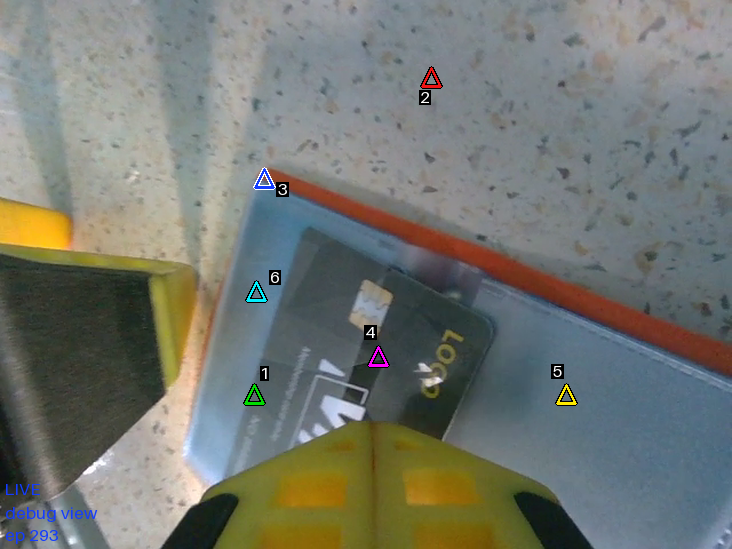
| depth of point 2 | 107 mm |
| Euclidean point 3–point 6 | 34 mm |
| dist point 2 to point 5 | 78 mm |
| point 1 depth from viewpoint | 133 mm |
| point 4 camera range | 111 mm |
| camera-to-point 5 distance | 90 mm |
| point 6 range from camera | 134 mm |
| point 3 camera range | 135 mm |
